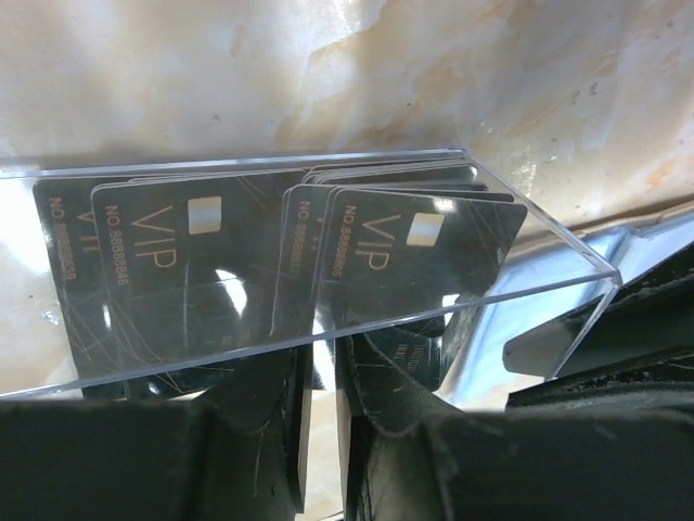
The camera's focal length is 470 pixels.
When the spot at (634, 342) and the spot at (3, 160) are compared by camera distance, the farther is the spot at (634, 342).
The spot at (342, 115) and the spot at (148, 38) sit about 5.1 cm from each other.
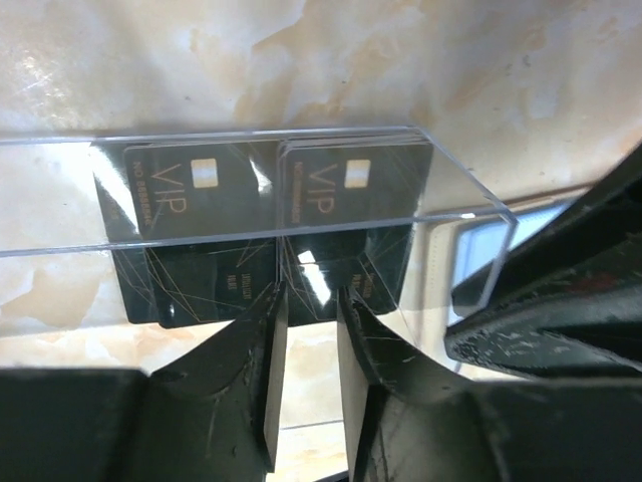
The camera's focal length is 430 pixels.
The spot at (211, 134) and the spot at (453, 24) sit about 9.1 cm from each other.
